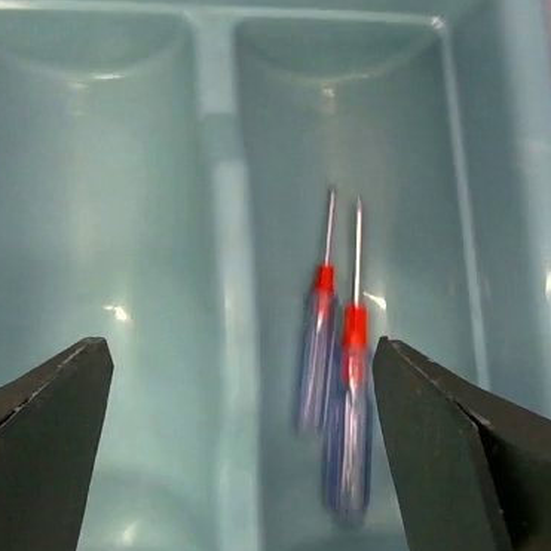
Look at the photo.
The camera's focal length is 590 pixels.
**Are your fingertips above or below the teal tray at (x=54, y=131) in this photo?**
Below

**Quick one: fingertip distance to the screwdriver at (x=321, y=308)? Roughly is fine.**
13 centimetres

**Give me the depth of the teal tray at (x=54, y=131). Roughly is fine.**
28 centimetres

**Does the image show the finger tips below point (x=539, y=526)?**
No

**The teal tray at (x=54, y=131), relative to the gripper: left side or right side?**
Left

